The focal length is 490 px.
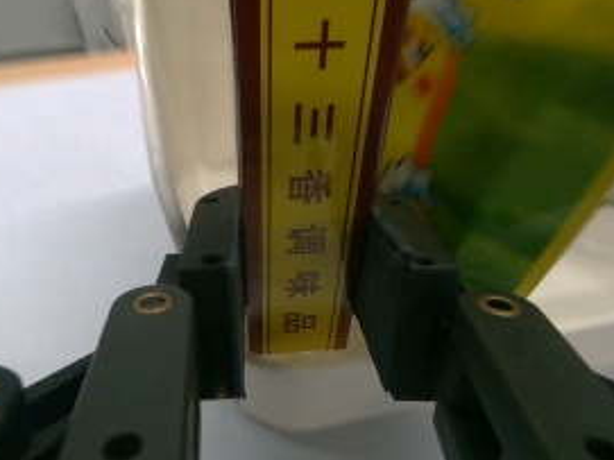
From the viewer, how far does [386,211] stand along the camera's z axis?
94 millimetres

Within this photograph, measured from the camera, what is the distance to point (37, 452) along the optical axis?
5.9cm

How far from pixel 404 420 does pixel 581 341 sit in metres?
0.054

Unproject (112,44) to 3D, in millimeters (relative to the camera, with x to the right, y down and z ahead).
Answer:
(-565, -539, 1391)

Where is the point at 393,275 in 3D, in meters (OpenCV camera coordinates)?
(0.014, 0.008, 0.084)

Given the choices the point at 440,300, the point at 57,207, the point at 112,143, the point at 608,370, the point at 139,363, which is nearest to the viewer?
the point at 139,363

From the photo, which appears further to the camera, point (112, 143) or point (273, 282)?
point (112, 143)

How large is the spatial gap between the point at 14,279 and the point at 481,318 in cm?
16.9

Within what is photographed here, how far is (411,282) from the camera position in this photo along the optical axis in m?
0.079

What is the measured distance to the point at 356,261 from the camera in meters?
0.096

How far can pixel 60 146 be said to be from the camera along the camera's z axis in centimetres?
23.1

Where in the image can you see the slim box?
[307,198]

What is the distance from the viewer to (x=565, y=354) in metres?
0.068

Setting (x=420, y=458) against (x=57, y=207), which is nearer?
(x=420, y=458)

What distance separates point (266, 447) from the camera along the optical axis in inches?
5.55

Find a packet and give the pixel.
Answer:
[519, 116]

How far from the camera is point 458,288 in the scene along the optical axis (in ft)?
0.266

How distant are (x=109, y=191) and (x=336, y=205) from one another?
15.5 cm

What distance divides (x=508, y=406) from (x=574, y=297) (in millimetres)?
145
